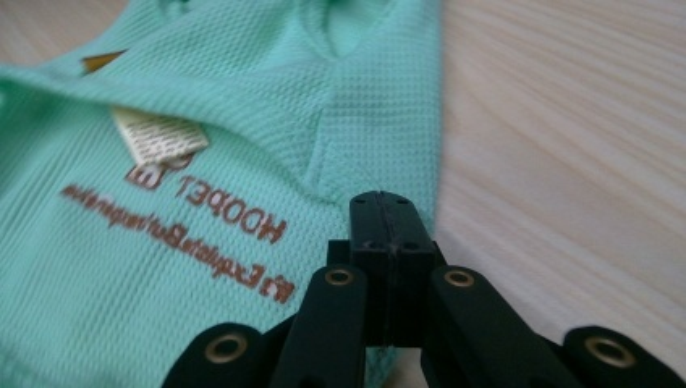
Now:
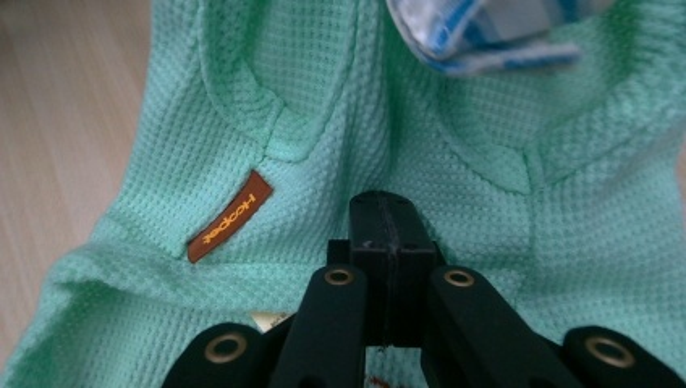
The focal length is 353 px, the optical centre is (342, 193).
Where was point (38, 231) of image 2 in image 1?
out of view
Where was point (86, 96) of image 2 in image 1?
out of view
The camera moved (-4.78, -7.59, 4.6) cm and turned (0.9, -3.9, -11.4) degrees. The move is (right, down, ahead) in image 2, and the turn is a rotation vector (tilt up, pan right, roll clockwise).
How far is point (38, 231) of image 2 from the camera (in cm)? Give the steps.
In image 1: out of view, so can't triangulate
Depth by eye ~ 12.7 cm
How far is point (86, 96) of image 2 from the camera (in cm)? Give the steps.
In image 1: out of view, so can't triangulate
Depth by eye ~ 15.6 cm
